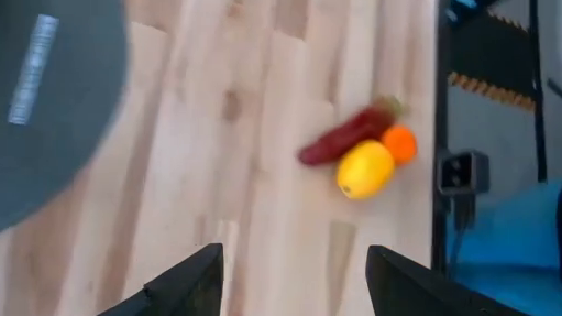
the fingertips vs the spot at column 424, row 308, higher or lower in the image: higher
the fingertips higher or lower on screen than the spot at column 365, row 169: lower
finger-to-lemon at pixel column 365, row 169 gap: 0.25 metres
